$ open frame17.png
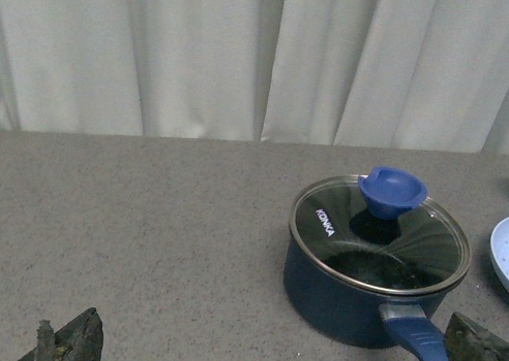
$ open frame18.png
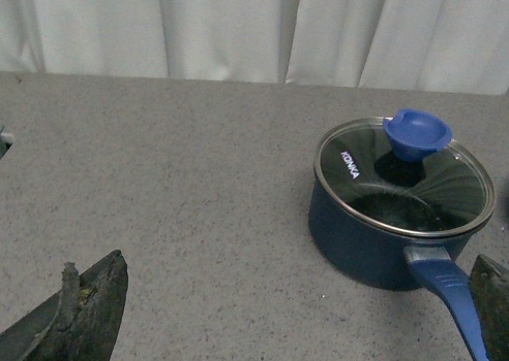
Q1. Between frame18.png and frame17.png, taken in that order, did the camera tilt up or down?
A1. Up

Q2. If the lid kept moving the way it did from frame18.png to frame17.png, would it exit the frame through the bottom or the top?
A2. The bottom

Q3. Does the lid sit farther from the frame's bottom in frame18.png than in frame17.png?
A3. Yes

